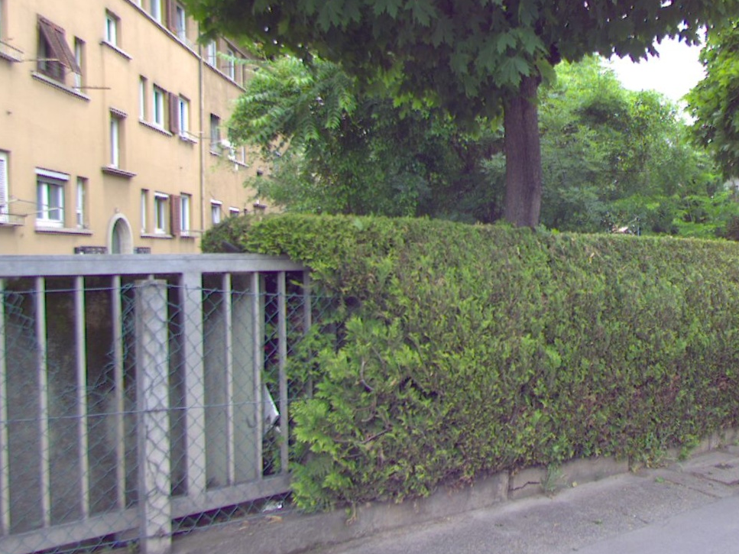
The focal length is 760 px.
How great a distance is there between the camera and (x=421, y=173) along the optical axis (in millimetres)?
14088

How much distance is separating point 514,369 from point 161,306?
78.0 inches

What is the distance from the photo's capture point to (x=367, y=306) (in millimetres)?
3776

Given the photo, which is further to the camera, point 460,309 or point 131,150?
point 131,150

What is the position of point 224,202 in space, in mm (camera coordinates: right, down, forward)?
(-5233, -2635, 28942)

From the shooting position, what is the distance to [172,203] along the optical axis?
77.0 ft

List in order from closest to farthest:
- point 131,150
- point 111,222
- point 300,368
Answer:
point 300,368 < point 111,222 < point 131,150

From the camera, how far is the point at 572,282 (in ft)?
14.9

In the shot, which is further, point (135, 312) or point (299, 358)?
point (299, 358)

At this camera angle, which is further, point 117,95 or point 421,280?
point 117,95

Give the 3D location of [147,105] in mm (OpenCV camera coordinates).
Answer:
(-5983, -4540, 21888)

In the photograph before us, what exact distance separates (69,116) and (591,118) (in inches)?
447

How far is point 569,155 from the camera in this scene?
11663 millimetres

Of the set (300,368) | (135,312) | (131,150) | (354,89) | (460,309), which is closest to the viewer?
(135,312)

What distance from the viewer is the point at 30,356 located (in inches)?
125

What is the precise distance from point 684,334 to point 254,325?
10.4 ft

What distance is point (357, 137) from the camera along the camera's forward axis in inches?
514

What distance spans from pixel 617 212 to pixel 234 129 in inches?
255

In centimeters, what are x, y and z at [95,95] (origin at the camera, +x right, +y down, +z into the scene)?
(-626, -406, 1871)

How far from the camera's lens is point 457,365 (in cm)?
396

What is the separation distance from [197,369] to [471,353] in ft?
4.60

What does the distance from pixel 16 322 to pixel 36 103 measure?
14.3 m

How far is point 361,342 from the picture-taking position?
3704mm
